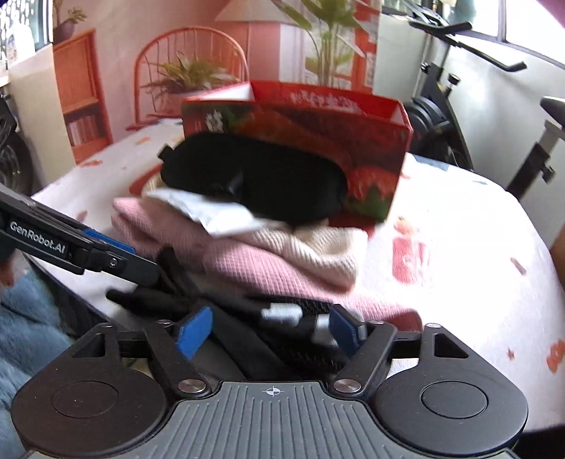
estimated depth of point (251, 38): 73.9 centimeters
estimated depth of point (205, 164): 30.2 centimeters
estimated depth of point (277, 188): 28.1 centimeters
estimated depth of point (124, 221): 27.8 centimeters
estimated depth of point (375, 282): 25.8 centimeters
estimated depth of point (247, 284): 22.6 centimeters
